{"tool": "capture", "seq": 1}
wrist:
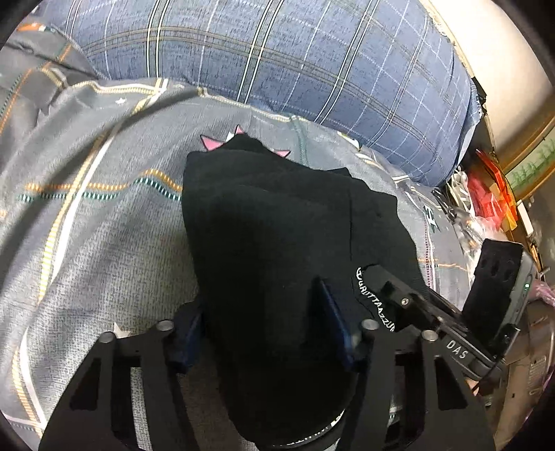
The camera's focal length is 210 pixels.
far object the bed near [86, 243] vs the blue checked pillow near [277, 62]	The blue checked pillow
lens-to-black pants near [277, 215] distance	5 inches
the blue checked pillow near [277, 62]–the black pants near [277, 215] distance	11 inches
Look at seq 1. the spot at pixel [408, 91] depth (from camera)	13 inches
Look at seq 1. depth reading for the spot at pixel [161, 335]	3 inches
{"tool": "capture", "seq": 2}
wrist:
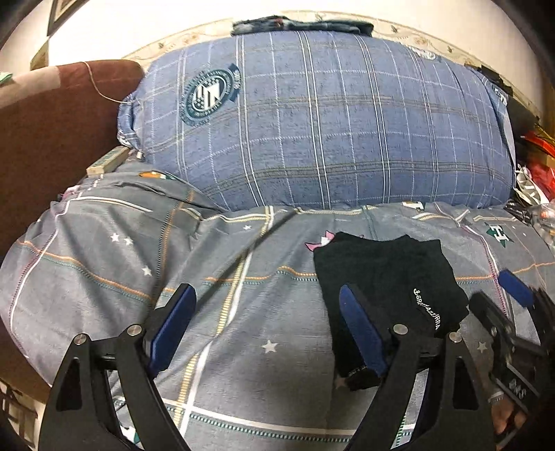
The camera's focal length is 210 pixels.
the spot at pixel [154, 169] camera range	18 inches
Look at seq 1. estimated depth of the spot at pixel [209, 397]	4 inches
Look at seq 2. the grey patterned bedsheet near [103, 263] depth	10 inches
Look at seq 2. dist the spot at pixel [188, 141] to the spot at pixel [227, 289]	14 inches
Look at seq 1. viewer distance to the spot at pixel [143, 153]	6 inches
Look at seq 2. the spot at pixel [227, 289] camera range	12 inches
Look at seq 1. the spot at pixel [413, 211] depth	11 inches
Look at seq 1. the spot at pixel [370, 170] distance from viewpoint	12 inches
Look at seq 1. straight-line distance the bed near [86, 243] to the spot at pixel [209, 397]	5 inches
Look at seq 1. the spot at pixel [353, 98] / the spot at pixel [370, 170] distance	6 inches
